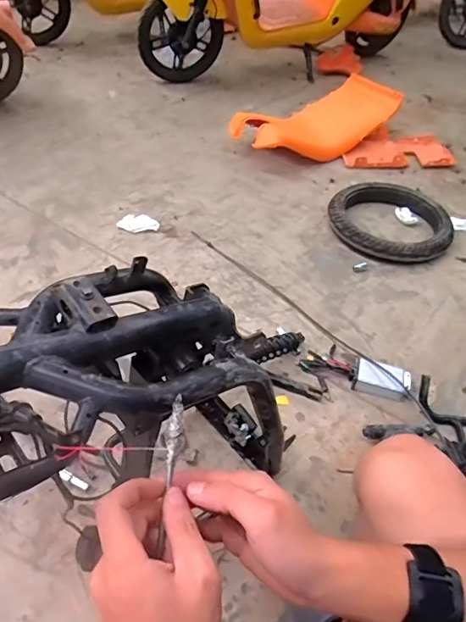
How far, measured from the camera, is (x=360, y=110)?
5.067 feet

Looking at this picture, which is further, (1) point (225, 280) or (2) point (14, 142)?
(2) point (14, 142)

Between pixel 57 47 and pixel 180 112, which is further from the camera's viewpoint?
pixel 57 47

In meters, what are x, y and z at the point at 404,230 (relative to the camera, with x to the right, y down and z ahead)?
(0.496, -0.231, 1.365)

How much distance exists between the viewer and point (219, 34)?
6.016 ft

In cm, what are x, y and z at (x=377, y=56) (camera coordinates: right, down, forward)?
(61.9, -109.2, 202.5)

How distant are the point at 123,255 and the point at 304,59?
1246 mm

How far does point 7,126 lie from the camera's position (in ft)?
5.448

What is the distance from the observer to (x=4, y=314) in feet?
1.582

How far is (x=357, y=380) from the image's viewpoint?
102.5 cm

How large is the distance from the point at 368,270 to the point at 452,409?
1.342ft

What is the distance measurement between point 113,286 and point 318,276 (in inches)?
31.14

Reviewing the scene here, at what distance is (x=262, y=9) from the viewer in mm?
1776

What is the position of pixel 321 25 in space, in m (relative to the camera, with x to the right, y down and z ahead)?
(0.341, -1.100, 1.822)

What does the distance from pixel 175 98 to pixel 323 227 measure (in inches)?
35.22

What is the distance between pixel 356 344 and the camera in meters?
1.105

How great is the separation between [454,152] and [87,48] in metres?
1.658

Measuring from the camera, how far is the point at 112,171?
150.4 cm

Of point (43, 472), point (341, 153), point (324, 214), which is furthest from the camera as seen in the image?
point (341, 153)

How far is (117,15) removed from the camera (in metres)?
2.043

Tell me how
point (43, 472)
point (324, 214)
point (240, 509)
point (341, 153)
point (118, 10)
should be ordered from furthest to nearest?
point (118, 10) > point (341, 153) > point (324, 214) > point (43, 472) > point (240, 509)

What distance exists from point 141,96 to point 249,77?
44.0cm

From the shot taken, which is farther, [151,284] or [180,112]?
[180,112]
